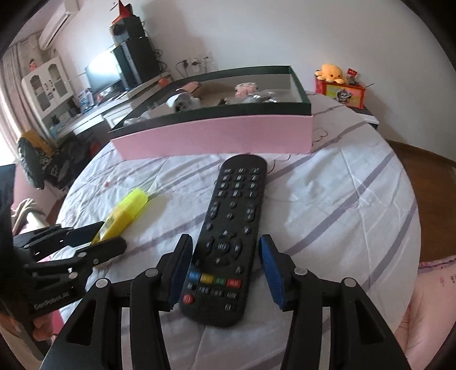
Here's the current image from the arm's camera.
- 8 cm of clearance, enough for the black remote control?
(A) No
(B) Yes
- (B)
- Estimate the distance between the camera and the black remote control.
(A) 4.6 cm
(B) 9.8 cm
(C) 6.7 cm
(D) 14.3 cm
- (B)
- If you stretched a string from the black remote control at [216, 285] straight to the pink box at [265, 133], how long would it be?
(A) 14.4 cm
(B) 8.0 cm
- (A)
